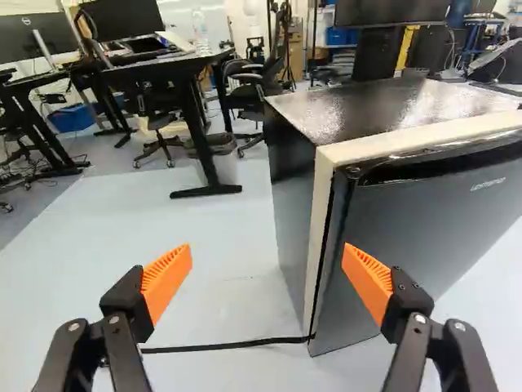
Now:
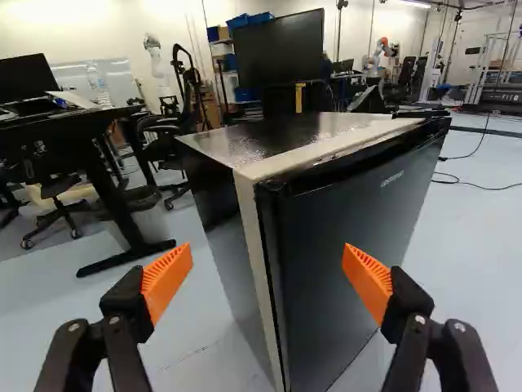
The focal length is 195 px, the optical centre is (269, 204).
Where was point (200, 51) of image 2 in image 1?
out of view
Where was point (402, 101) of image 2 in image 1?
out of view
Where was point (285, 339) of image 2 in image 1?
[324, 294]
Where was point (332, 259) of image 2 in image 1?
[388, 246]
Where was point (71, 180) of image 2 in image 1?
[170, 117]
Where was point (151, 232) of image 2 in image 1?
[225, 175]
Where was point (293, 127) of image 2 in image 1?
[386, 99]
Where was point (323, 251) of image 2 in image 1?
[381, 237]
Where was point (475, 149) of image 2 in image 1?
out of view
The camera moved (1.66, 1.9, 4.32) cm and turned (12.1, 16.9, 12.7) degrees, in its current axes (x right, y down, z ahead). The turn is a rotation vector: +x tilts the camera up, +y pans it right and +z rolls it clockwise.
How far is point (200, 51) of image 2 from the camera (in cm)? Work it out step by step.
In image 1: out of view, so can't triangulate
Depth by eye ≈ 416.1 cm
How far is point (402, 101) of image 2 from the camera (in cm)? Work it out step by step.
In image 1: out of view, so can't triangulate
Depth by eye ≈ 624.5 cm
